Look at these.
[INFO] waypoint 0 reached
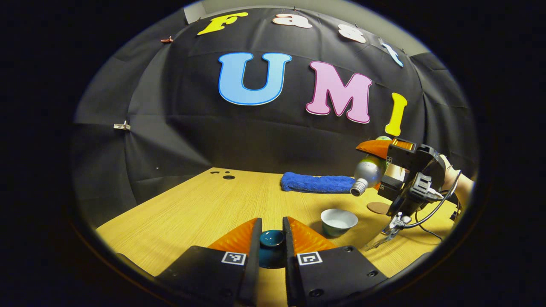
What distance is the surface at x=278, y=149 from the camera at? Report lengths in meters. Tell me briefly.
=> Around 0.667 metres.
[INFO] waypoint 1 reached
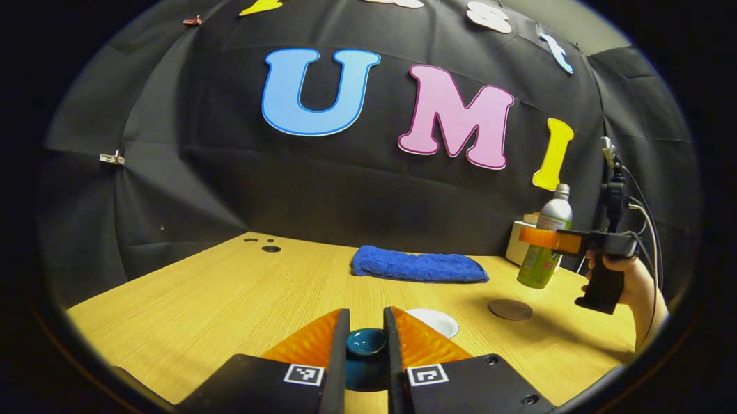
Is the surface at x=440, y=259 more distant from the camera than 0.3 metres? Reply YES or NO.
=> YES
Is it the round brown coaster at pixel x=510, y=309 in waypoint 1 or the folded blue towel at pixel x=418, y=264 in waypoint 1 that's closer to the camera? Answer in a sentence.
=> It looks like the round brown coaster is nearer.
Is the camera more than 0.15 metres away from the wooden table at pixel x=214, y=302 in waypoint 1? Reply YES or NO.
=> YES
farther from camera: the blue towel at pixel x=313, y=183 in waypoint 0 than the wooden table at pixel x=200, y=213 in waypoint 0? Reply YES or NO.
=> YES
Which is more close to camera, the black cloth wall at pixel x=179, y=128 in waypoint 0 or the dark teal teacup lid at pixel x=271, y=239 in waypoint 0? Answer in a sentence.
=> That's the dark teal teacup lid.
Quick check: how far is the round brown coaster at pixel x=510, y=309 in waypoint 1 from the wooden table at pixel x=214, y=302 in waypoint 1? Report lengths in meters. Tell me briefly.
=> Best guess: 0.513 metres.
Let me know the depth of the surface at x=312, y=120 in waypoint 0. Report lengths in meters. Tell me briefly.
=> Around 0.625 metres.
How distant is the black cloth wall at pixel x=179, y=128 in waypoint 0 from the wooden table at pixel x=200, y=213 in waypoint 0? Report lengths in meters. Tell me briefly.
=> Close to 0.539 metres.
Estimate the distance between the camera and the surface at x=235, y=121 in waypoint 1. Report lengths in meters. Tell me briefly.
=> Maybe 0.541 metres.
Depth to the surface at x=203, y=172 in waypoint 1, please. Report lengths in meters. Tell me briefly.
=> Approximately 0.573 metres.
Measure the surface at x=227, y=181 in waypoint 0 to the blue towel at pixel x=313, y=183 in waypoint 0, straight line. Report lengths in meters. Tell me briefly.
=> Looks like 0.347 metres.
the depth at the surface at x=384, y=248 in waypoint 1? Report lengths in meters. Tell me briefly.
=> Depth: 0.722 metres.
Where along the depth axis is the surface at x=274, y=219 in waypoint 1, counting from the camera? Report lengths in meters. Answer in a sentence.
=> It's roughly 0.670 metres from the lens.
